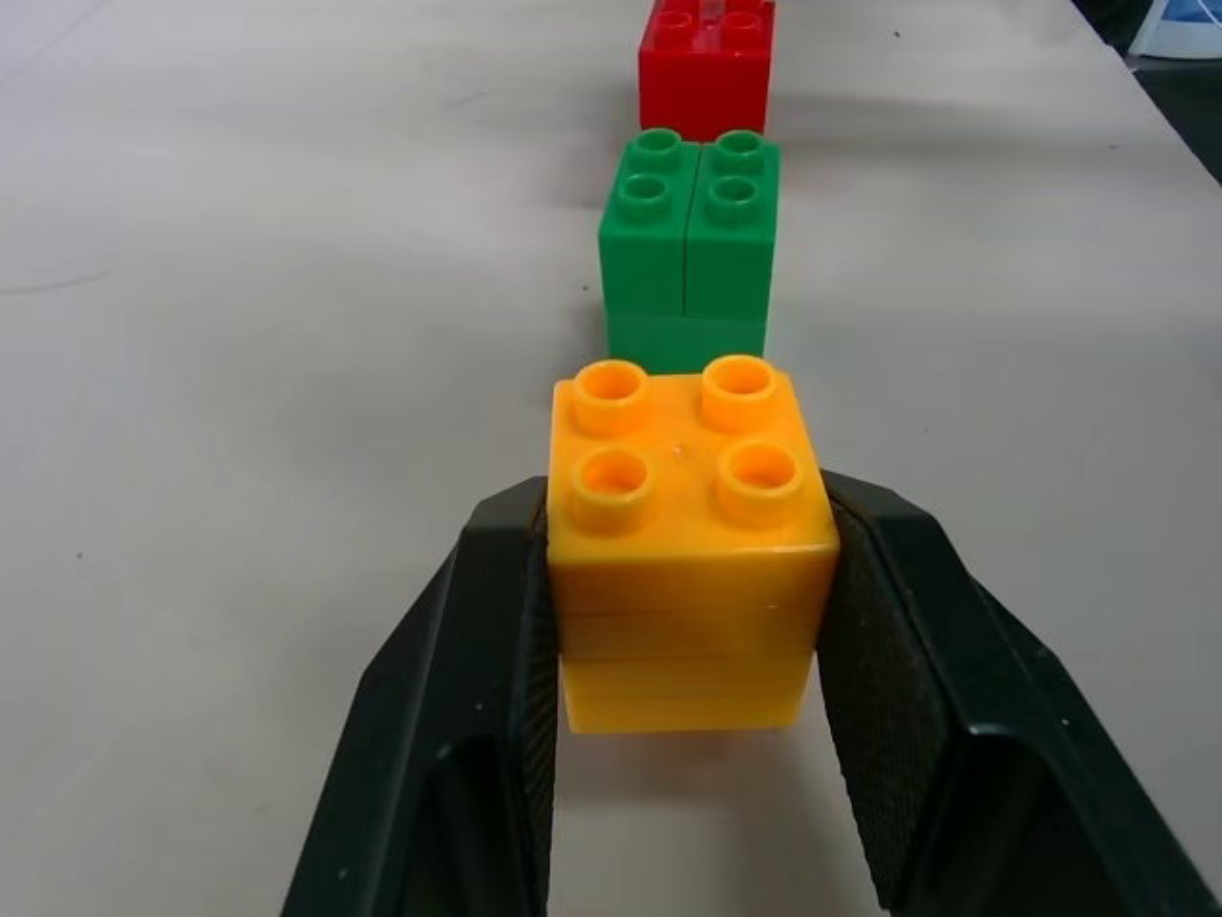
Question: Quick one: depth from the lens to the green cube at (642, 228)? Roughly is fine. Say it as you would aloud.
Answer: One hundred thirty-two millimetres.

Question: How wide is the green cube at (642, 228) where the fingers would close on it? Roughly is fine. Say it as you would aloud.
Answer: Fifteen millimetres.

